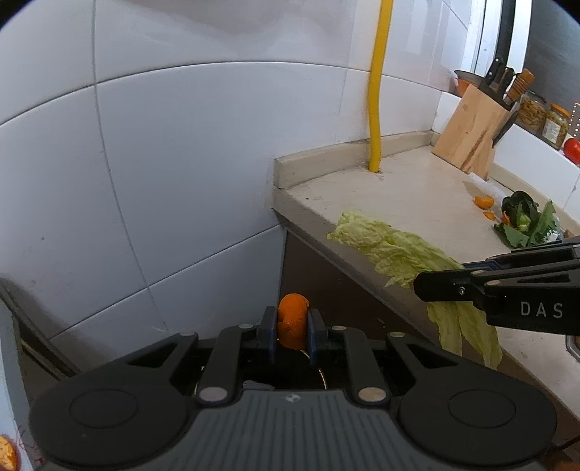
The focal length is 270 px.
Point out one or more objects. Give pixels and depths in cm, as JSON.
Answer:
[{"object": "white tiled wall", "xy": [162, 162], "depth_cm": 24.0}, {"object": "cabbage leaf", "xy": [394, 250], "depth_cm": 16.4}, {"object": "wooden knife block", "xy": [471, 141], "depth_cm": 49.0}, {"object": "yellow pipe", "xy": [376, 90], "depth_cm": 36.6}]

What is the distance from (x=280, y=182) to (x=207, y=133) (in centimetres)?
12.9

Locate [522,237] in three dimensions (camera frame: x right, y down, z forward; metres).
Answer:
(0.364, -0.023, 0.310)

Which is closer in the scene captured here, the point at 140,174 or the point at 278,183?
the point at 140,174

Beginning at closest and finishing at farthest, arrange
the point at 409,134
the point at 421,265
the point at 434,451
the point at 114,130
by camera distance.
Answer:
1. the point at 434,451
2. the point at 421,265
3. the point at 114,130
4. the point at 409,134

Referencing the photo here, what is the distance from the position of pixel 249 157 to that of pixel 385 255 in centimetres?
21.7

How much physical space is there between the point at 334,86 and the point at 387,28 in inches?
5.88

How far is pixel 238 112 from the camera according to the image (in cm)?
26.4

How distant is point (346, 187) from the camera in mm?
385

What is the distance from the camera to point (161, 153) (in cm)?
23.2

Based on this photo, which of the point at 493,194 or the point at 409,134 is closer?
the point at 493,194

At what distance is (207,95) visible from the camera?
227mm

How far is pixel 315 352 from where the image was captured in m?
0.096

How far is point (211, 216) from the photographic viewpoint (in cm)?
32.5

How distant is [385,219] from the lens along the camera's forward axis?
334 mm

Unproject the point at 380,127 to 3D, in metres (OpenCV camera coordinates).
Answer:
(0.175, -0.244, 0.470)

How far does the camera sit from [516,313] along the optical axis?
0.080 meters

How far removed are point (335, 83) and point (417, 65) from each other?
278 millimetres
